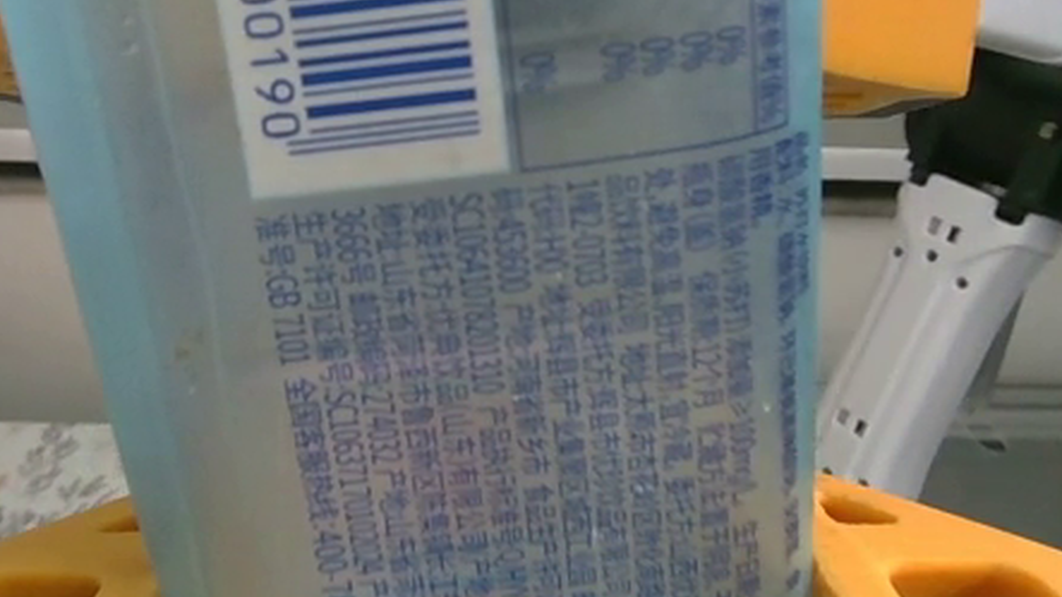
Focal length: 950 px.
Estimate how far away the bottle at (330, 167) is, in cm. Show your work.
Physical size ~ 4.8 cm
Edges: (44, 167), (818, 167)
Apparent size = 818 - 44 = 774 px
Depth = focal length * physical size / apparent size = 950 * 4.8 / 774 = 5.9 cm
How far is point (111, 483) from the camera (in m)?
0.70
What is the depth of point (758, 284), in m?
0.06
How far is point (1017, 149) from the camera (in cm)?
41.8
